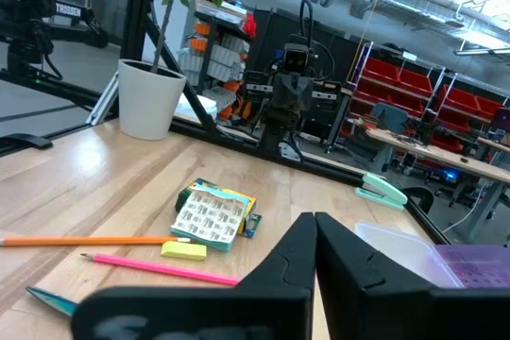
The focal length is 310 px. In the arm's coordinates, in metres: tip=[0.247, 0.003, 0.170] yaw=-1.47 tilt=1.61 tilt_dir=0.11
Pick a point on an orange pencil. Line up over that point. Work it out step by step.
Orange pencil: pixel (13, 241)
Where the gripper would land: below the picture
Offset right in the picture ≈ -0.222 m
Offset up in the picture ≈ 0.153 m
Picture right, in the arm's axes = (cos(yaw), sin(yaw)) = (cos(-1.47), sin(-1.47)) = (0.101, -0.995)
Picture up, in the arm's axes = (-sin(yaw), cos(yaw)) = (0.995, 0.101)
Move = offset right × picture right + offset up × picture up = -0.222 × (0.101, -0.995) + 0.153 × (0.995, 0.101) = (0.130, 0.236) m
Target = tip + move = (0.247, 0.003) + (0.130, 0.236) = (0.377, 0.239) m
Length of the move = √(0.130² + 0.236²) = 0.269 m
Already lined up (within 0.02 m)? 0.269 ≥ 0.02, so no
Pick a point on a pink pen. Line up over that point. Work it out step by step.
Pink pen: pixel (154, 267)
Where the gripper would land: below the picture
Offset right in the picture ≈ -0.093 m
Offset up in the picture ≈ 0.166 m
Picture right, in the arm's axes = (cos(yaw), sin(yaw)) = (cos(-1.47), sin(-1.47)) = (0.101, -0.995)
Picture up, in the arm's axes = (-sin(yaw), cos(yaw)) = (0.995, 0.101)
Move = offset right × picture right + offset up × picture up = -0.093 × (0.101, -0.995) + 0.166 × (0.995, 0.101) = (0.156, 0.109) m
Target = tip + move = (0.247, 0.003) + (0.156, 0.109) = (0.403, 0.112) m
Length of the move = √(0.156² + 0.109²) = 0.190 m
Already lined up (within 0.02 m)? 0.190 ≥ 0.02, so no
